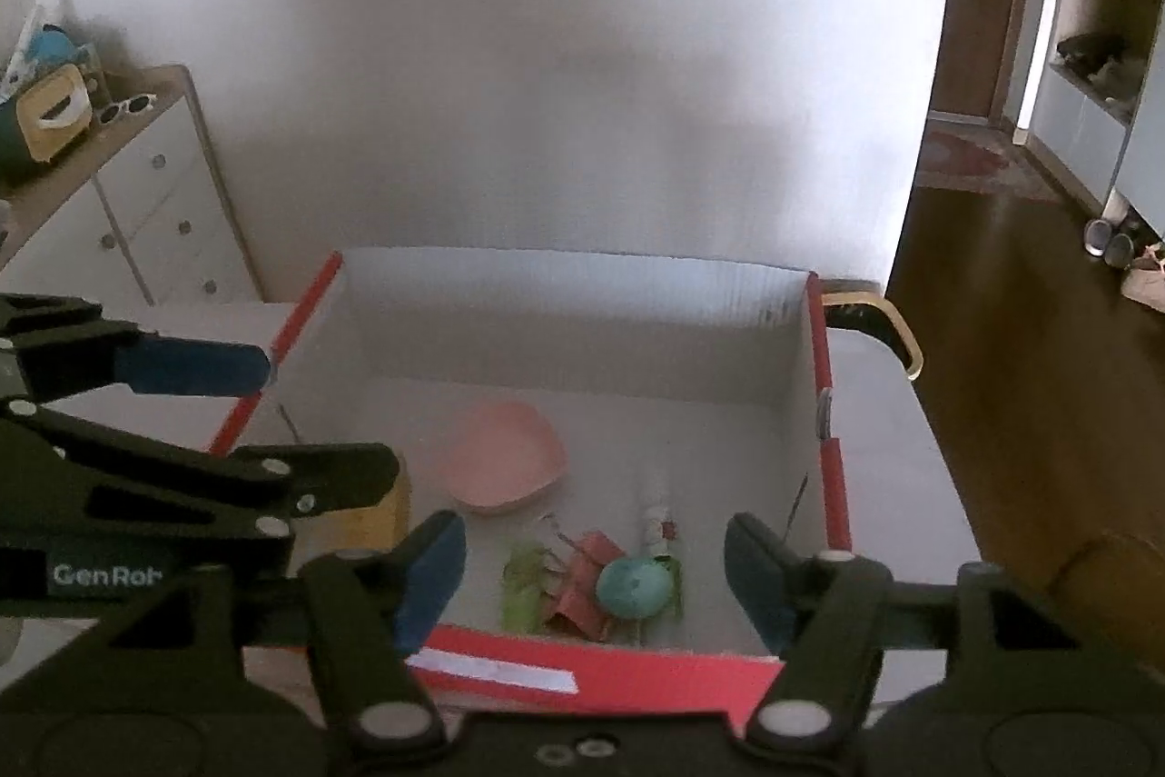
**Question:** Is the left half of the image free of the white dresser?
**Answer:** no

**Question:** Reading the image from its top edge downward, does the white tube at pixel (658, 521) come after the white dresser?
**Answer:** yes

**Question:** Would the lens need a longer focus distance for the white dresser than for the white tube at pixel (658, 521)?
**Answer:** yes

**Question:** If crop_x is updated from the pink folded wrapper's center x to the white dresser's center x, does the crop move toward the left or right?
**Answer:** left

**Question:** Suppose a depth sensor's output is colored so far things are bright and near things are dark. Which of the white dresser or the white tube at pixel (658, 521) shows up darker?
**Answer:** the white tube

